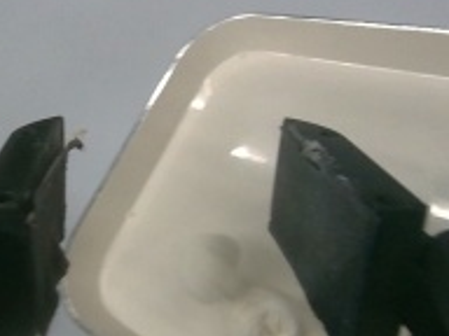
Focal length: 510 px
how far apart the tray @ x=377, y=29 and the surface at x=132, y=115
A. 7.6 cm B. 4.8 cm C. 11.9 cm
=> C
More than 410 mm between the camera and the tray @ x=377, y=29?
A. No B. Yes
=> A
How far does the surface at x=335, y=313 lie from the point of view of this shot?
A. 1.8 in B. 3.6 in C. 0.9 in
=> B
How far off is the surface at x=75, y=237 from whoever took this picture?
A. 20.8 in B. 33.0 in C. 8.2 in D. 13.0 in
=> C
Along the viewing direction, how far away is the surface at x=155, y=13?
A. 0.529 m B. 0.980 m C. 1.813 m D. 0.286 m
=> D
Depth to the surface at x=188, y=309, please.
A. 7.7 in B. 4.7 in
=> A
